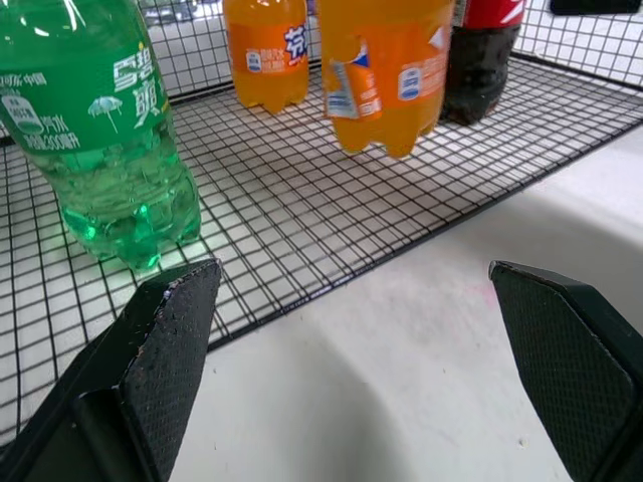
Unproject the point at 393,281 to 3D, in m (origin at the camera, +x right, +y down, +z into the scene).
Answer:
(0.033, 0.018, 0.181)

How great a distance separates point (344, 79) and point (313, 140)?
109 mm

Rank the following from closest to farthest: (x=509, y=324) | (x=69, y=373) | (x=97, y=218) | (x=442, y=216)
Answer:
(x=69, y=373)
(x=509, y=324)
(x=97, y=218)
(x=442, y=216)

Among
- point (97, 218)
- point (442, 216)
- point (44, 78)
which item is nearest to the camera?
point (44, 78)

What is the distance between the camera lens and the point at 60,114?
139 millimetres

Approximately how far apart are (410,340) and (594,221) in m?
0.133

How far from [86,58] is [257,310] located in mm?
113

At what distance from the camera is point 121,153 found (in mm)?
156

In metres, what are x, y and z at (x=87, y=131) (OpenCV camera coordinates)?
(-0.086, -0.041, 0.145)

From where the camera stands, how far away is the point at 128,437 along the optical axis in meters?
0.060

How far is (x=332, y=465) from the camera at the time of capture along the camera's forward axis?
0.122 meters

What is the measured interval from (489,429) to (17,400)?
0.167 metres

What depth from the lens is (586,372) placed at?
0.217 feet

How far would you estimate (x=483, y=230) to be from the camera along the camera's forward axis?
20.6 cm

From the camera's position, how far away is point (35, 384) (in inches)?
5.80

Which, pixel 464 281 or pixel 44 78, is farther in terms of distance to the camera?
pixel 464 281

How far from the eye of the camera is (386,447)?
0.414ft

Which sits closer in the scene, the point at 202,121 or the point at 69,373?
the point at 69,373

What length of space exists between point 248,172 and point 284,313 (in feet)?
0.403

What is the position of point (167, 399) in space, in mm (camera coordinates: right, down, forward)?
(-27, 28, 70)

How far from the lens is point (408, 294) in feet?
0.574

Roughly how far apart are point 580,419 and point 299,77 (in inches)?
11.69

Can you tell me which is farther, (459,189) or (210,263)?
(459,189)
